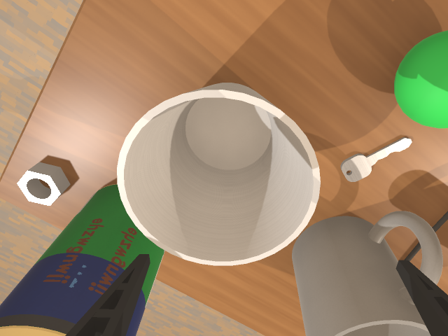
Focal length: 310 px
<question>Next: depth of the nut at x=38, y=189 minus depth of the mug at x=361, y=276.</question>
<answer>0.053 metres</answer>
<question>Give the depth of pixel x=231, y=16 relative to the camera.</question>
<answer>0.176 metres</answer>
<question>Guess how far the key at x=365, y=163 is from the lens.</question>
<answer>0.208 metres</answer>
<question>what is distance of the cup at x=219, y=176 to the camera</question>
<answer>0.210 metres</answer>
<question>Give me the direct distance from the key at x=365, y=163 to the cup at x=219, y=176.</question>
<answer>0.102 metres</answer>
